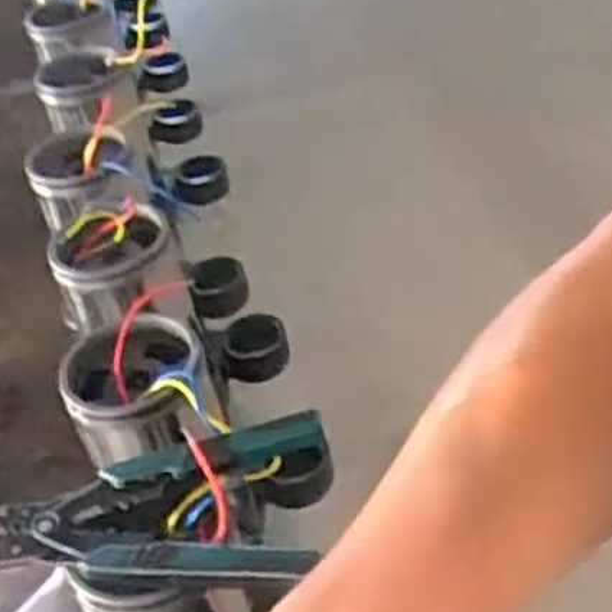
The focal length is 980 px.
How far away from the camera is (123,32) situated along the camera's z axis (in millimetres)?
1316

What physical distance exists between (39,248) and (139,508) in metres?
0.65

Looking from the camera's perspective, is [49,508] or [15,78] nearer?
[49,508]

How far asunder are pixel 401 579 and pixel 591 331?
0.12m

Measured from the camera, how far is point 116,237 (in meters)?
0.75

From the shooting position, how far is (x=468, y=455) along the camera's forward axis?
0.34 metres

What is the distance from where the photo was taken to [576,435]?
360 millimetres

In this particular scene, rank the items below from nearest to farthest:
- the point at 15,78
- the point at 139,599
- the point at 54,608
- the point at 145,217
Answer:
1. the point at 139,599
2. the point at 54,608
3. the point at 145,217
4. the point at 15,78

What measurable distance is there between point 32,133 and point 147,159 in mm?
352

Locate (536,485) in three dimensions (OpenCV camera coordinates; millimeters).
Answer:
(83, 65, 353)

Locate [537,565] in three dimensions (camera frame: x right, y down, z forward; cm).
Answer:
(8.3, 9.2, 35.0)

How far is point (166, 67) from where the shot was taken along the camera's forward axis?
127.6 cm

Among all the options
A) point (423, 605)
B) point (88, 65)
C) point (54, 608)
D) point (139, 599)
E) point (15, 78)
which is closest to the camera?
point (423, 605)

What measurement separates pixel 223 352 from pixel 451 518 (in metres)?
0.51

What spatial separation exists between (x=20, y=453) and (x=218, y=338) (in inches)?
7.17

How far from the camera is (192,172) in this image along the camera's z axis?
1.04 m

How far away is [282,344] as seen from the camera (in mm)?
832

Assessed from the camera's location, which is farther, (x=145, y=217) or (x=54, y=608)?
(x=145, y=217)

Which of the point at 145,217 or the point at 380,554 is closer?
the point at 380,554

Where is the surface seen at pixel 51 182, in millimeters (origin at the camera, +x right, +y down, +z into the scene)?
(-205, -100, 800)

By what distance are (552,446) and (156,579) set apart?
23.0 cm

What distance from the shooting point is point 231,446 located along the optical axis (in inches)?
21.16

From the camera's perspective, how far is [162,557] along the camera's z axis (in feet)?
1.64
